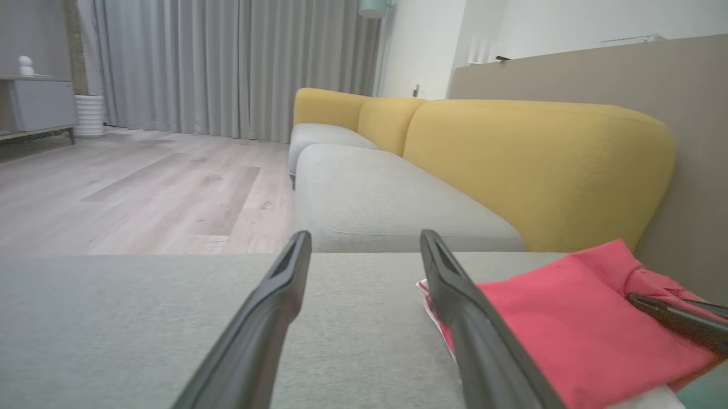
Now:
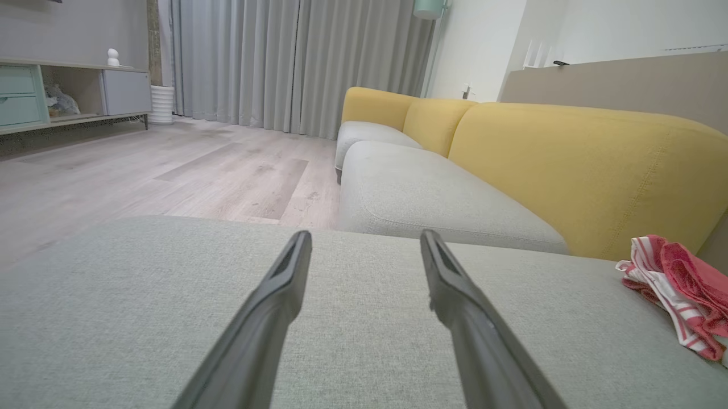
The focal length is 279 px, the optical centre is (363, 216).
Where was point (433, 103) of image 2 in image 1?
[384, 102]
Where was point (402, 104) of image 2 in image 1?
[354, 104]
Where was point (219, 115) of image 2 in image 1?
[159, 123]
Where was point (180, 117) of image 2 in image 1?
[113, 128]
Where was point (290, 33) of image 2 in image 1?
[232, 33]
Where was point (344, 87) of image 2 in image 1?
[293, 89]
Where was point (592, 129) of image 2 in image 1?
[538, 123]
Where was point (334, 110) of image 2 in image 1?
[286, 112]
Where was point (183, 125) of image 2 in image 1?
[117, 137]
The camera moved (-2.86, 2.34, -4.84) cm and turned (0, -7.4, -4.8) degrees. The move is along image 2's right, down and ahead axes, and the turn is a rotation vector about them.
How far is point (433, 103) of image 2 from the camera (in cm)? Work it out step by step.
Same point in image 1: (384, 102)
Lens distortion: small
With the camera's turn undone = (384, 102) rotated by (0, 7.4, 4.8) degrees = (431, 103)
Parallax in x = 431 - 433 = -2 px, too small to triangulate
Depth ≈ 205.2 cm
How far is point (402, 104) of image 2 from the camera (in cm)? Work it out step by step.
Same point in image 1: (354, 104)
Lens distortion: small
With the camera's turn undone = (354, 104) rotated by (0, 7.4, 4.8) degrees = (400, 104)
Parallax in x = 400 - 402 = -2 px, too small to triangulate
Depth ≈ 266.5 cm
